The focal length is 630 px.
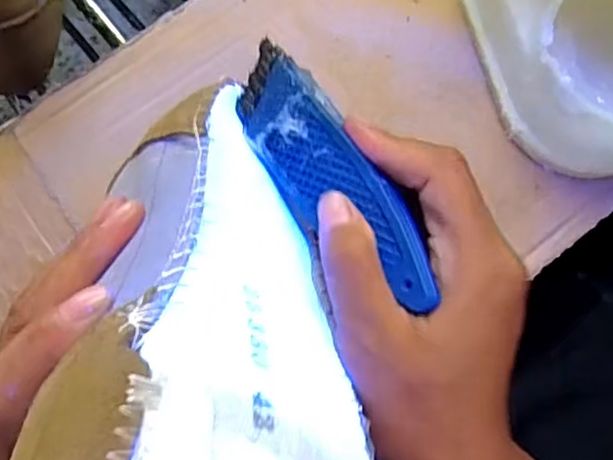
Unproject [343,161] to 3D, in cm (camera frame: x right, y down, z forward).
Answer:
(1.4, -2.6, 24.1)

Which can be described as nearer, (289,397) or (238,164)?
(289,397)

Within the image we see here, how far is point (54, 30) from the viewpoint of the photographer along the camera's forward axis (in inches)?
15.42

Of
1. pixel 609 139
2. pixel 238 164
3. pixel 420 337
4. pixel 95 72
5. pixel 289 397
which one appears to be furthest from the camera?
pixel 95 72

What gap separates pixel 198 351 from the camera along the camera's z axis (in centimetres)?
16.7

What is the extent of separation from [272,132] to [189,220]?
69 millimetres

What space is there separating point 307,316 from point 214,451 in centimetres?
7.5

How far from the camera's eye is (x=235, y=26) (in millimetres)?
373

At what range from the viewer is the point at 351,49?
14.57 inches

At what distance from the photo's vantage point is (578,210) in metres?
0.35

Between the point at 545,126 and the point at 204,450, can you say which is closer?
the point at 204,450

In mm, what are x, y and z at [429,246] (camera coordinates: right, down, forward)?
(43, 6, 224)

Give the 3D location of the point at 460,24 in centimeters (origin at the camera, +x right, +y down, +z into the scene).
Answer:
(9.0, -12.0, 37.1)

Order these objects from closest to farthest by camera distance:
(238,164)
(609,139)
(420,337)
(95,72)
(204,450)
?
(204,450) → (420,337) → (238,164) → (609,139) → (95,72)

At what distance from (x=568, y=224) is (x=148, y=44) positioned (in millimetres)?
258

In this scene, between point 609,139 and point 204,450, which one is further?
point 609,139

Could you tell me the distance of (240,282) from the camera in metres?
0.20

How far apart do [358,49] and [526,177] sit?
12.1cm

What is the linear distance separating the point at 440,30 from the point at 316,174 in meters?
0.17

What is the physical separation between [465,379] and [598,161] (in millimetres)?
182

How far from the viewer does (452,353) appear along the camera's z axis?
20.8 centimetres

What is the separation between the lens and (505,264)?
21.1 centimetres

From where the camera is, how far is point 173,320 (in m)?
0.17
